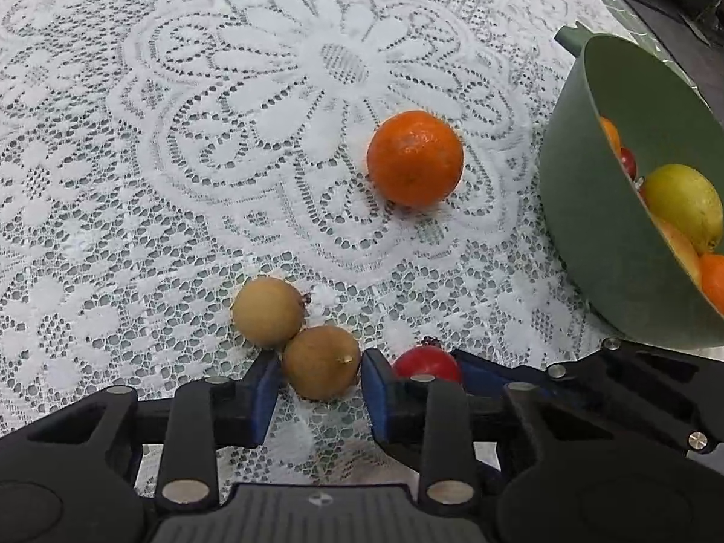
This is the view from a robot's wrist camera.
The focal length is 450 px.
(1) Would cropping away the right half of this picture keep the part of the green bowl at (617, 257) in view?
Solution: no
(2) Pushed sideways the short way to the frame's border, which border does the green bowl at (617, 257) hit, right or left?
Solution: right
